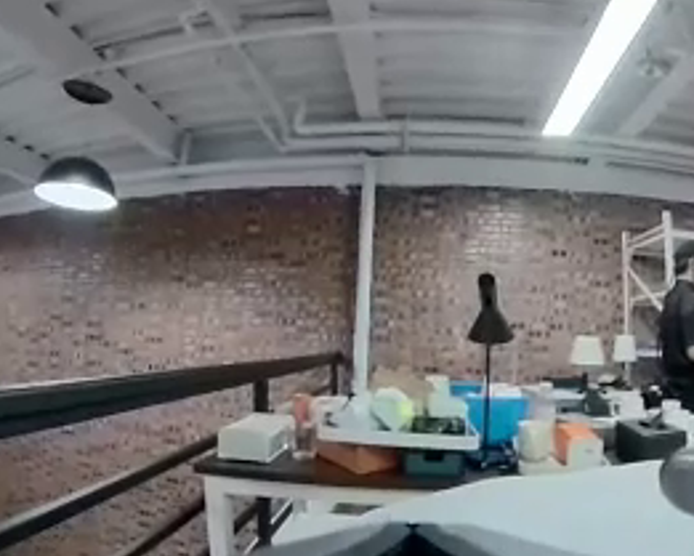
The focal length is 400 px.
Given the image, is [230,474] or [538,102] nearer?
[230,474]

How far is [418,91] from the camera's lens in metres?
2.98

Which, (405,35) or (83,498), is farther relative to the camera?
(405,35)

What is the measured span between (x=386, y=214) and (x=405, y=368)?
126.3 centimetres

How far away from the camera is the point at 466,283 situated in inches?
121.04

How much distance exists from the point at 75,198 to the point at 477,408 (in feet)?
8.71

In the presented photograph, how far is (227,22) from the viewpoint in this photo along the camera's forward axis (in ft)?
6.79

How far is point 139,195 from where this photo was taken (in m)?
3.80

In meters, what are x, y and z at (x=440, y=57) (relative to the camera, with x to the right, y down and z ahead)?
(0.597, -1.525, 2.575)

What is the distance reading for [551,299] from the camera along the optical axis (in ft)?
9.59

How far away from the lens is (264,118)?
3.23 m

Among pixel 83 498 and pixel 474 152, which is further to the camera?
pixel 474 152

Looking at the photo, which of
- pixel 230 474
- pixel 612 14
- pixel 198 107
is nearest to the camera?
pixel 230 474

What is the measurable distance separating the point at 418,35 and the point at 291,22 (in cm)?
79.3

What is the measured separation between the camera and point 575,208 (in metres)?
3.02

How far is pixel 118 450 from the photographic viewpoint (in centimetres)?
336.2

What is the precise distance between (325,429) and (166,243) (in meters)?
3.25

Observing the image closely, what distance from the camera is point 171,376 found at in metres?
0.97

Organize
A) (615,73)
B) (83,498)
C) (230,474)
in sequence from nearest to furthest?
(83,498), (230,474), (615,73)

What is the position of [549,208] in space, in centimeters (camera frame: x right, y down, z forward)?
(164.1, -60.4, 306.4)

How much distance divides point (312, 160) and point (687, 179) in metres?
3.30

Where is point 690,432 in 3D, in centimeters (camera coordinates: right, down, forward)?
(113.4, 49.3, 99.0)

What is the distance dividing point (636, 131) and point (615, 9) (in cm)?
159.9
